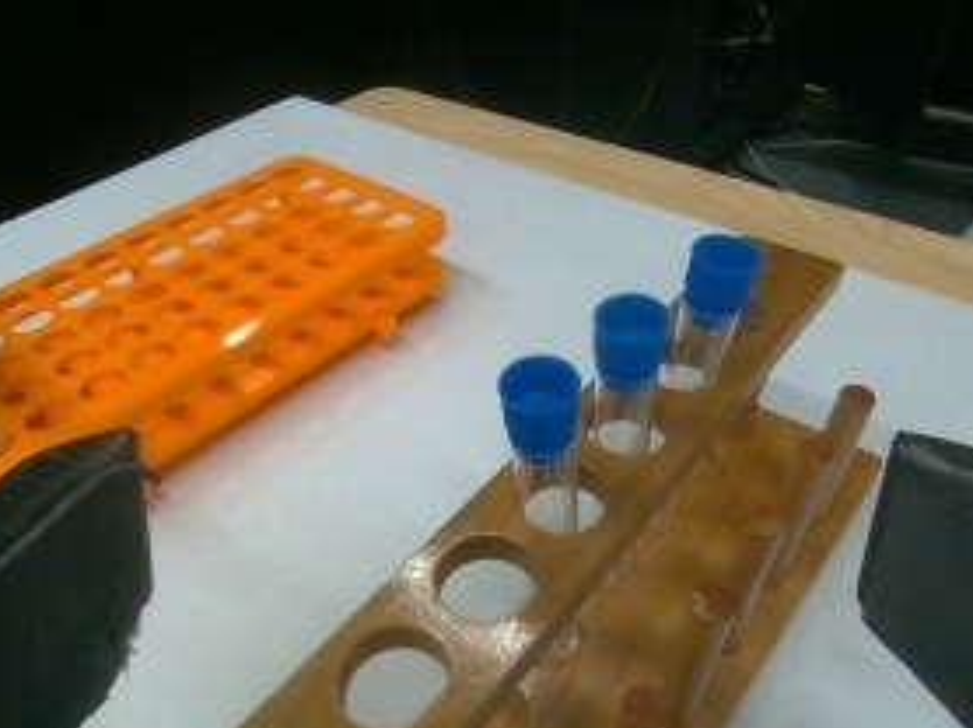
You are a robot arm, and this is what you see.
- Quick one: is the blue-capped tube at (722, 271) farther from the lens than the orange plastic rack at (187, 316), or closer?
- Closer
- Seen in the photo, is the blue-capped tube positioned left or right of the orange plastic rack at (187, 316)?
- Right
- To reach the blue cap at (537, 379), does the orange plastic rack at (187, 316) need to go left or right, judging by the image?
- Right
